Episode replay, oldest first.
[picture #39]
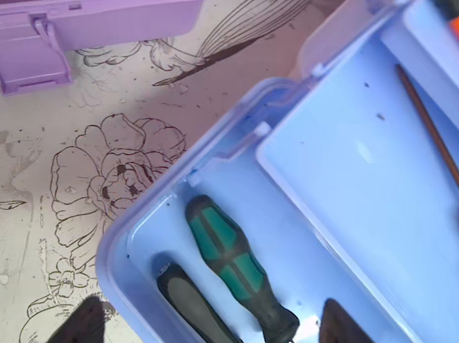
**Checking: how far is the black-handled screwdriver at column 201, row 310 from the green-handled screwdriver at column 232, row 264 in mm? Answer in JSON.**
{"estimate_mm": 36}

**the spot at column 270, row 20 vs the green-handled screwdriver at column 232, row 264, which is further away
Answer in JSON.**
{"estimate": "spot at column 270, row 20"}

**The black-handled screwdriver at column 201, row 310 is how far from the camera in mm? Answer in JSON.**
{"estimate_mm": 225}

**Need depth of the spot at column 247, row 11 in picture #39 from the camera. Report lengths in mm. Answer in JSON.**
{"estimate_mm": 273}

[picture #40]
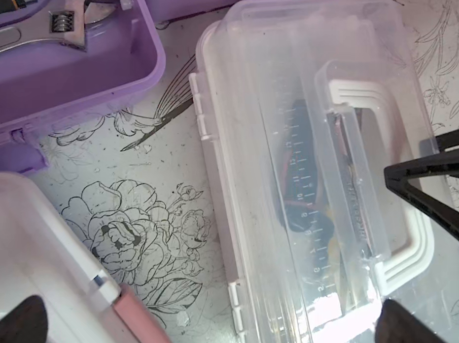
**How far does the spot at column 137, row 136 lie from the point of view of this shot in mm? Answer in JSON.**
{"estimate_mm": 303}

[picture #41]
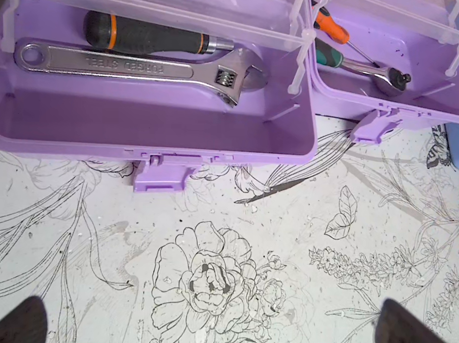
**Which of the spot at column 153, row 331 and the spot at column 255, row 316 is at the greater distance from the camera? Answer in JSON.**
{"estimate": "spot at column 255, row 316"}

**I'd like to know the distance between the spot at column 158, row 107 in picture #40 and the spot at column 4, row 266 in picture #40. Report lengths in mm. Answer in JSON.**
{"estimate_mm": 186}

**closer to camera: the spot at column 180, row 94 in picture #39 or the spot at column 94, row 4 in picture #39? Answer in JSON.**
{"estimate": "spot at column 94, row 4 in picture #39"}

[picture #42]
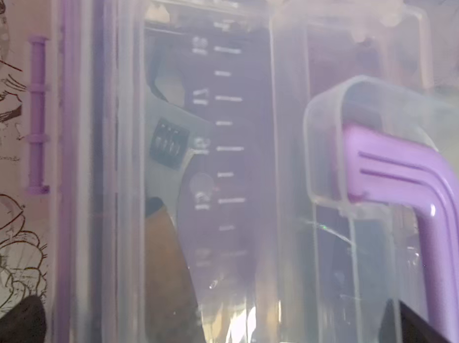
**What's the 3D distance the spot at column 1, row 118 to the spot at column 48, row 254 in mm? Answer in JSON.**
{"estimate_mm": 68}

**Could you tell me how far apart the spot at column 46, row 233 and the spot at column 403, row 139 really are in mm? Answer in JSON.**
{"estimate_mm": 164}

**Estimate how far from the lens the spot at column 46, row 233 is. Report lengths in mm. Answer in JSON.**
{"estimate_mm": 167}

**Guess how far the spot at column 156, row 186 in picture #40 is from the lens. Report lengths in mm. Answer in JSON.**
{"estimate_mm": 306}

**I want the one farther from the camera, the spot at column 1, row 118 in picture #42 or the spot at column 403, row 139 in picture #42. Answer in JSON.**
{"estimate": "spot at column 1, row 118 in picture #42"}

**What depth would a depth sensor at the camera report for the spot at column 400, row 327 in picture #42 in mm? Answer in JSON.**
{"estimate_mm": 92}

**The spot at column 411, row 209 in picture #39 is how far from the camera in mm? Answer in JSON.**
{"estimate_mm": 193}

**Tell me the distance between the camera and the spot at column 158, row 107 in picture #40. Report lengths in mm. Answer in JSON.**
{"estimate_mm": 310}

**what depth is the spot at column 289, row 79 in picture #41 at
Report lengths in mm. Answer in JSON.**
{"estimate_mm": 336}

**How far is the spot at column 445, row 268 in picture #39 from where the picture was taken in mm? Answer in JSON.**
{"estimate_mm": 198}

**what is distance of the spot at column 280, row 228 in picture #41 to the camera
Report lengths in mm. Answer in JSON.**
{"estimate_mm": 365}

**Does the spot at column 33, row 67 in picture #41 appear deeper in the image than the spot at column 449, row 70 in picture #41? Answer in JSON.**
{"estimate": false}

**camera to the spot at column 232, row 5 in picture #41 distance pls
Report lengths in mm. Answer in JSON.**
{"estimate_mm": 295}

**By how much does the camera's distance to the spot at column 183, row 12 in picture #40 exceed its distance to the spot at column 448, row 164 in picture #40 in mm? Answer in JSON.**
{"estimate_mm": 107}

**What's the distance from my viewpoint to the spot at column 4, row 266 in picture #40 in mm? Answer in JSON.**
{"estimate_mm": 158}

